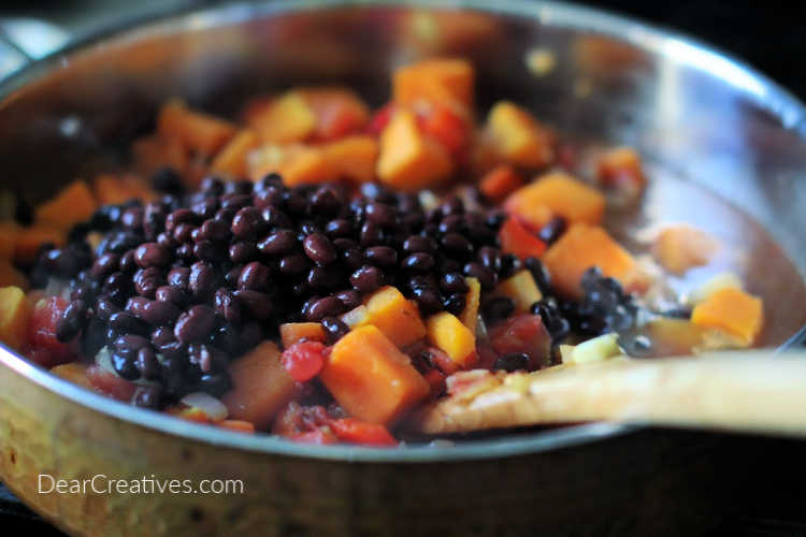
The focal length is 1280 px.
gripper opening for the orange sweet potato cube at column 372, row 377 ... 0.02 meters
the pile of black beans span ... 0.14 meters
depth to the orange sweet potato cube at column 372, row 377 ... 0.36 meters
